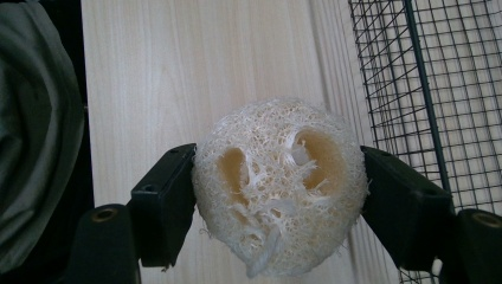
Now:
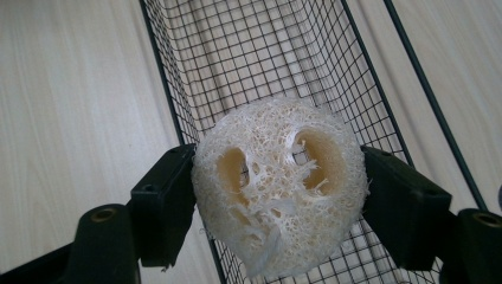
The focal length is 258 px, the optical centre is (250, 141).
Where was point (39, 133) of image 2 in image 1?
[178, 36]
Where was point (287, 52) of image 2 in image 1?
[464, 4]
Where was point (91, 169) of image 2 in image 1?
[232, 87]
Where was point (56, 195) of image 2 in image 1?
[188, 107]
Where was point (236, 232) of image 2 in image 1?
moved
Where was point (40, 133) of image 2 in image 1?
[180, 36]
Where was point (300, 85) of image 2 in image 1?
[473, 43]
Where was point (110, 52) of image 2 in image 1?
out of view
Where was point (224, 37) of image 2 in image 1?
out of view
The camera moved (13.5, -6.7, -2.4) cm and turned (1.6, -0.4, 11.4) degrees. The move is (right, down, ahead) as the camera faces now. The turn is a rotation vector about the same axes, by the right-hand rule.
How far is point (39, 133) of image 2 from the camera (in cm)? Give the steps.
In image 1: (178, 36)
Lens distortion: small
Corrected for the turn = (178, 36) rotated by (-1.6, 0.4, -11.4) degrees = (162, 60)
Shift in x = 162 - 39 = 123 px
Pixels from centre = 162 - 250 = -88 px
Depth = (focal length * move right - pixels from centre * move ahead) / shift = (258 * 13.5 - (-88) * (-2.4)) / 123 = (3483 - 211.2) / 123 = 3271.8 / 123 = 26.6 cm
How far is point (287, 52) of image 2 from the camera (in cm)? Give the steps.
In image 1: (464, 4)
Lens distortion: small
Corrected for the turn = (464, 4) rotated by (-1.6, 0.4, -11.4) degrees = (433, -27)
Shift in x = 433 - 287 = 146 px
Pixels from centre = 433 - 250 = 183 px
Depth = (focal length * move right - pixels from centre * move ahead) / shift = (258 * 13.5 - 183 * (-2.4)) / 146 = (3483 - (-439.2)) / 146 = 3922.2 / 146 = 26.9 cm
